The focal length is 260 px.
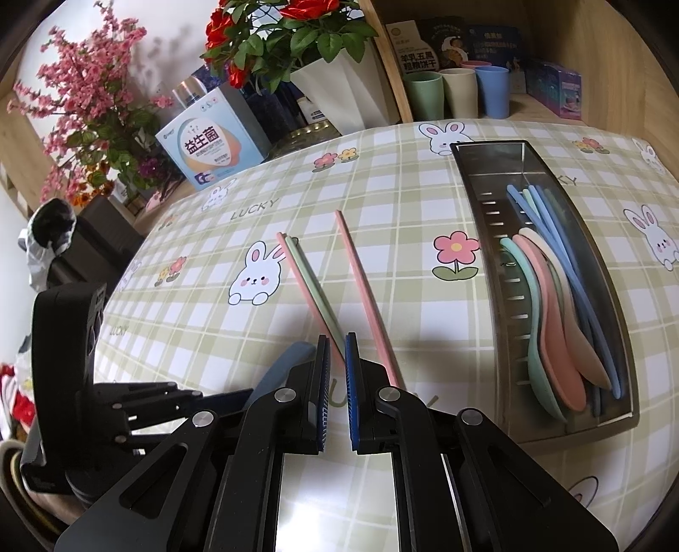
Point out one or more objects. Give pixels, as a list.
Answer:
- beige spoon (581,354)

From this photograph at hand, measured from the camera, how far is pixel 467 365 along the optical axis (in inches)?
5.90

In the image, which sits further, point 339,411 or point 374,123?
point 374,123

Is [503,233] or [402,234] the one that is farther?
[402,234]

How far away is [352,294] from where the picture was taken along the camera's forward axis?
219mm

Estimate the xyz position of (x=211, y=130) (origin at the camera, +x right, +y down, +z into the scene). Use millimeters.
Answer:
(-302, -371, 515)

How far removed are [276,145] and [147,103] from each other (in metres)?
0.710

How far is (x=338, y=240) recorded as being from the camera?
10.46 inches

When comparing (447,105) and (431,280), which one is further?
(447,105)

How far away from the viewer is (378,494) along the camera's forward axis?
0.120m

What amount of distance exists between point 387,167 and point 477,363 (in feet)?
0.882

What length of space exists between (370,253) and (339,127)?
0.333m

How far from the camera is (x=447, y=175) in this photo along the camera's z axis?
0.883ft

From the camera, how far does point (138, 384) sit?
148 mm

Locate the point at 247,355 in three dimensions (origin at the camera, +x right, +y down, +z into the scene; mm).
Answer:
(-79, 66, 221)

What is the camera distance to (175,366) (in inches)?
9.74

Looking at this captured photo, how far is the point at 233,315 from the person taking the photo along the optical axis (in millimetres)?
258

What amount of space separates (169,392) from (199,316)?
13.5 cm
